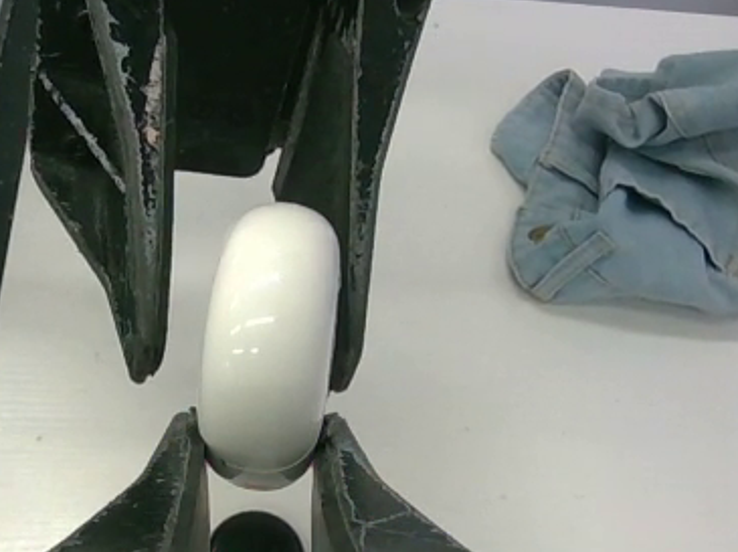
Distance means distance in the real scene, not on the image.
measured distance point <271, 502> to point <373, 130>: 0.28 metres
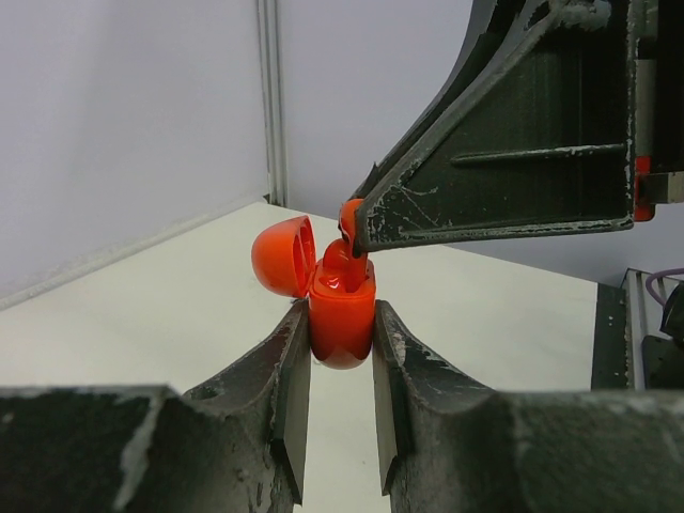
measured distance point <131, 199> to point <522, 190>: 0.70 metres
